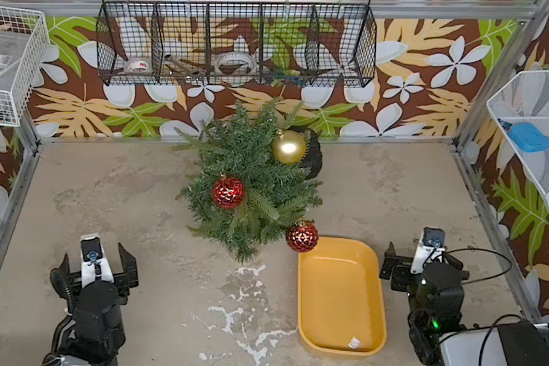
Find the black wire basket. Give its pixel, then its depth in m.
(325, 35), 0.991 m
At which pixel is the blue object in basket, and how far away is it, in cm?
(529, 137), 87.1 cm
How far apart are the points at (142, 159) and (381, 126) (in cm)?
66.1
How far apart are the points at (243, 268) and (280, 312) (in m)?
0.125
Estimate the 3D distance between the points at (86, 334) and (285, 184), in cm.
40.5
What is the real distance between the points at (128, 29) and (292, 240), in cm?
57.7
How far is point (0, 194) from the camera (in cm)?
112.2
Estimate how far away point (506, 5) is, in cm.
95.5
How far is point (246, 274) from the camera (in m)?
0.974
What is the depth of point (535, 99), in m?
0.983
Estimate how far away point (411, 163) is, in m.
1.195
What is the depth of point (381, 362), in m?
0.861
